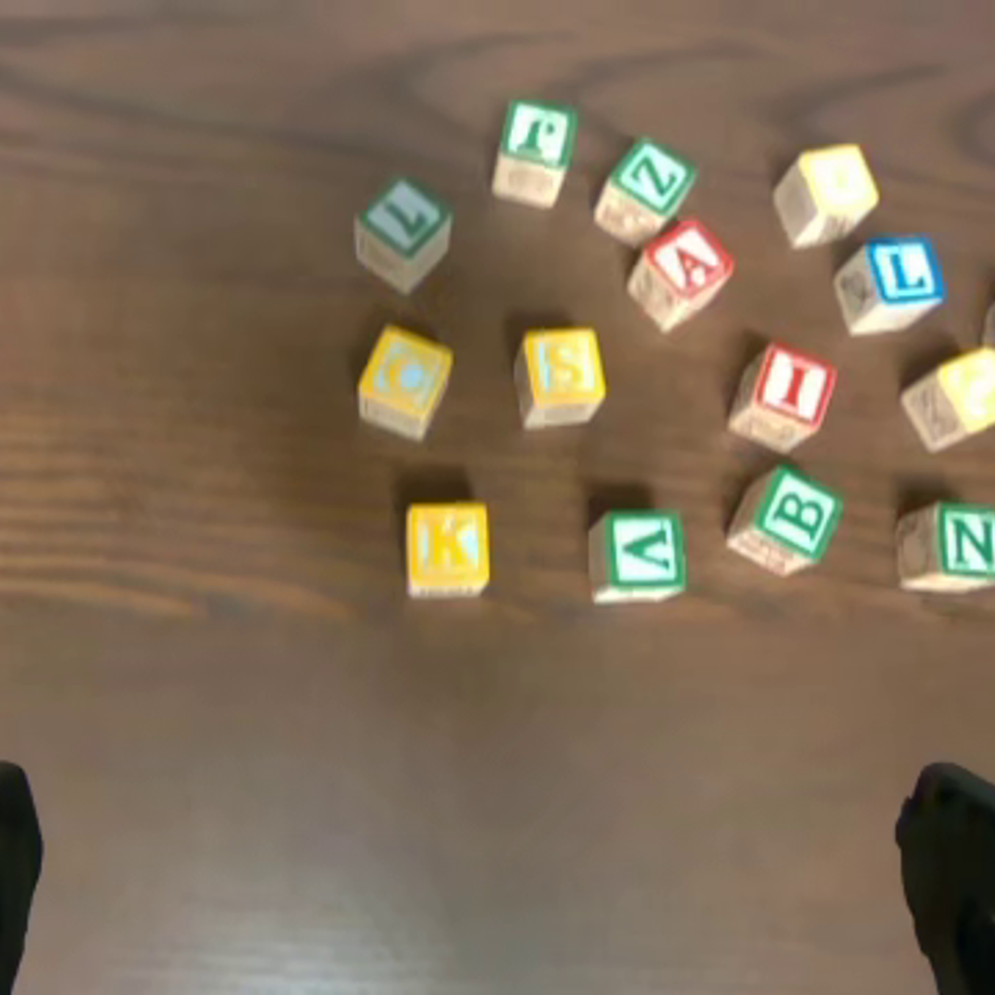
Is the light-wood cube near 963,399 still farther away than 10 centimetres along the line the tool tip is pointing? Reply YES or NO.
YES
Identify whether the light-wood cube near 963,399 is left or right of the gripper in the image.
Right, that's it.
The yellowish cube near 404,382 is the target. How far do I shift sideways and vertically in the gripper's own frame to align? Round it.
Go 2 centimetres left and 4 centimetres down.
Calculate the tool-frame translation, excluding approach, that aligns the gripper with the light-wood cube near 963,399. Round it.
It's 21 centimetres right and 6 centimetres down.
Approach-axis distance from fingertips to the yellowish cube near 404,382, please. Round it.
About 27 centimetres.
